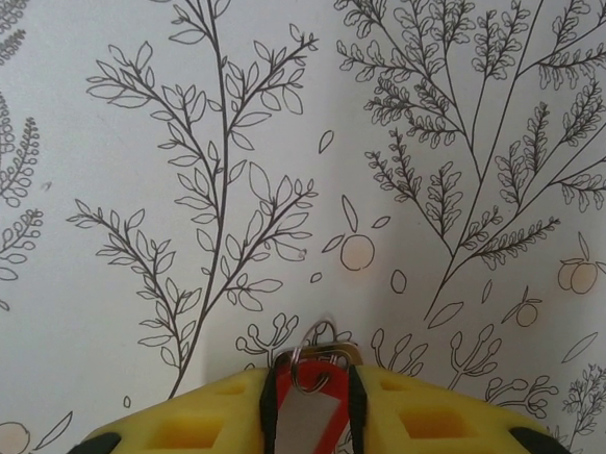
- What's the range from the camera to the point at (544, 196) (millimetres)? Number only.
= 108
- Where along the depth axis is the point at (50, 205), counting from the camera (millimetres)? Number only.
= 84
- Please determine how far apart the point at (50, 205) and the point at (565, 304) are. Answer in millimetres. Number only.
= 135
